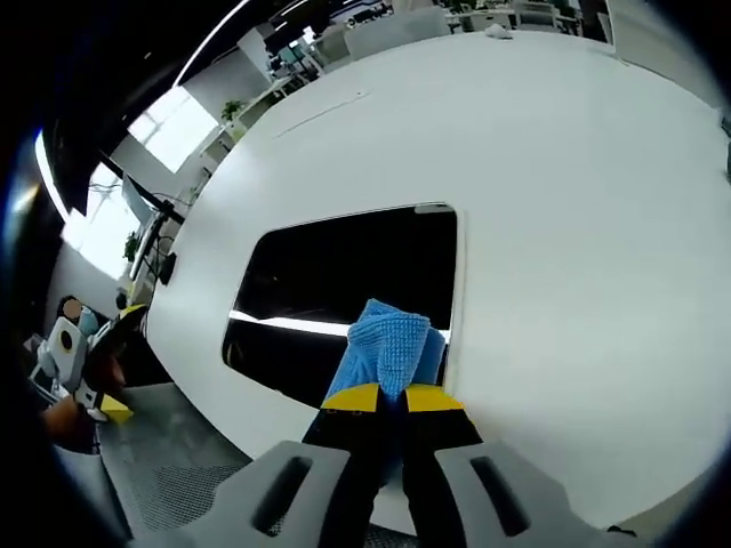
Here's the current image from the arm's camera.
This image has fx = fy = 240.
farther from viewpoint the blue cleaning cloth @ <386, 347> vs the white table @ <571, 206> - The white table.
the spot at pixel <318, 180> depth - 0.28 m.
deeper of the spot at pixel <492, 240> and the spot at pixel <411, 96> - The spot at pixel <411, 96>.
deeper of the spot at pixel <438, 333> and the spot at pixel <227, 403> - The spot at pixel <227, 403>.
